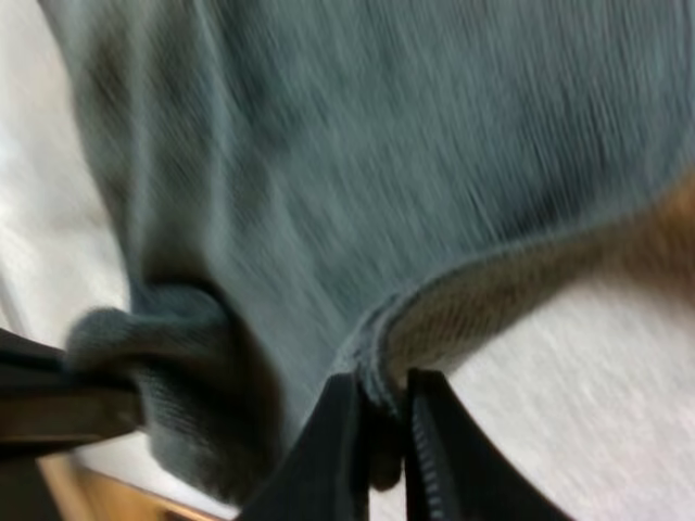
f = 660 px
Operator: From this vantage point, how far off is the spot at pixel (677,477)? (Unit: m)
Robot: 0.162 meters
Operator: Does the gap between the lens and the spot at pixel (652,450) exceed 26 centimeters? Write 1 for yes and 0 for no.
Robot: 0
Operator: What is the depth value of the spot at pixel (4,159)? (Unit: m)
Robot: 0.418 meters
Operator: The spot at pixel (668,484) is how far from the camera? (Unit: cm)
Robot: 16.5 centimeters
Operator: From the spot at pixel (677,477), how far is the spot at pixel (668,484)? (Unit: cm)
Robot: 0.4 centimeters
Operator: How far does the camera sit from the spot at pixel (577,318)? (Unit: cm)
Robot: 12.2 centimeters
